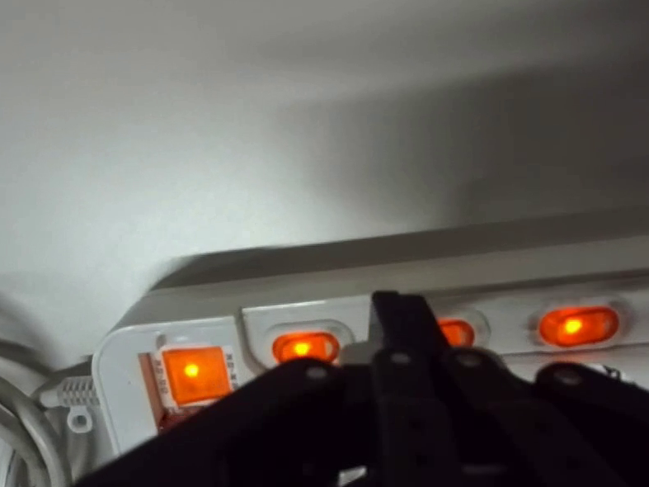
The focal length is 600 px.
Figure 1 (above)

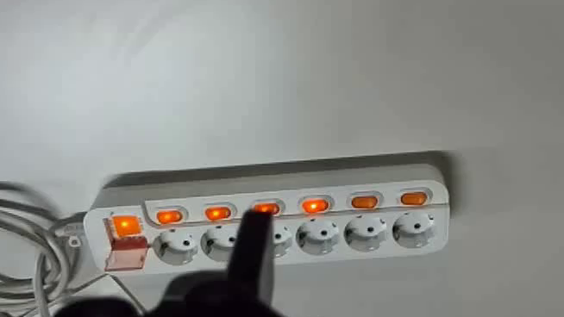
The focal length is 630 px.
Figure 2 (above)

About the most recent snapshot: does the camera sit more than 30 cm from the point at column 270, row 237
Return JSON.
{"answer": false}

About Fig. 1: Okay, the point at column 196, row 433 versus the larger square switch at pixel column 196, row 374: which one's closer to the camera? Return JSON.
{"answer": "point at column 196, row 433"}

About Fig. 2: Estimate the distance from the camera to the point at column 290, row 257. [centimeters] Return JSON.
{"answer_cm": 56.3}

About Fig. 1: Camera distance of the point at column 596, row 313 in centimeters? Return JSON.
{"answer_cm": 18.5}

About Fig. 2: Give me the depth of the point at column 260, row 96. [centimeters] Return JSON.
{"answer_cm": 53.3}

